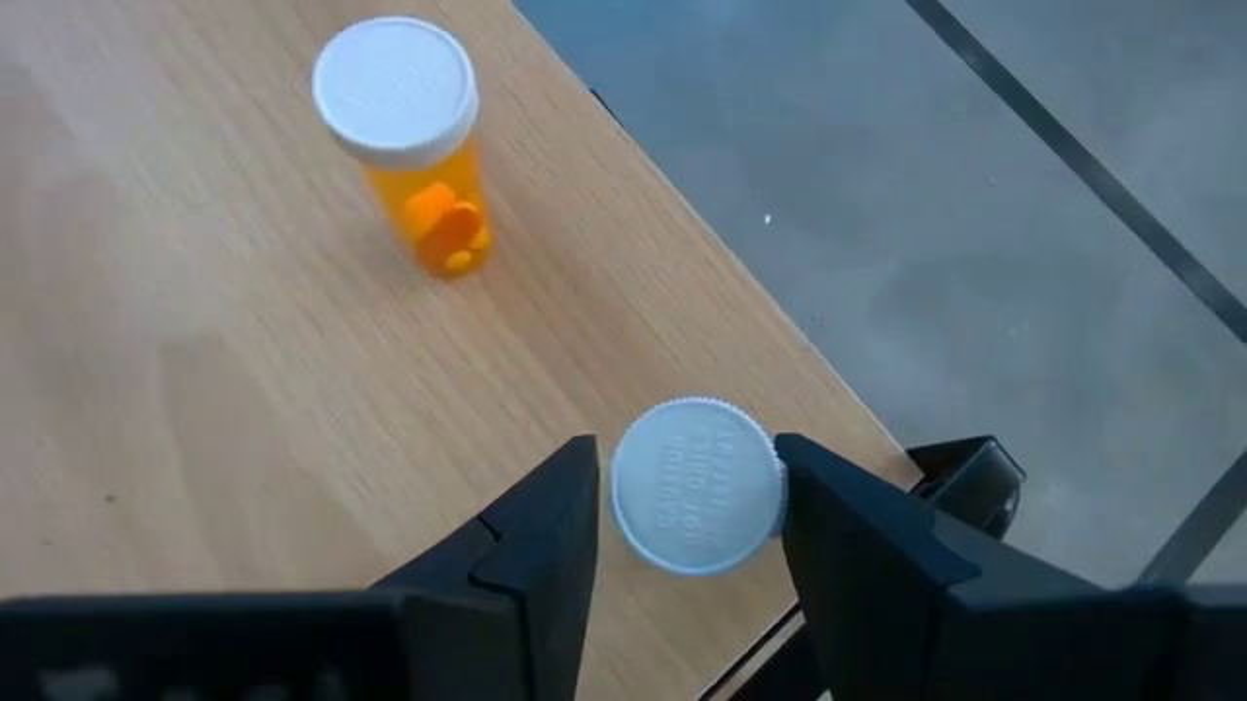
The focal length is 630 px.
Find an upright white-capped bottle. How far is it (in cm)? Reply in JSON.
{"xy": [696, 485], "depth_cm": 9.4}
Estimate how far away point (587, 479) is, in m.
0.087
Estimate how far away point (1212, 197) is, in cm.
112.3
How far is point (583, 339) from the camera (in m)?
0.162
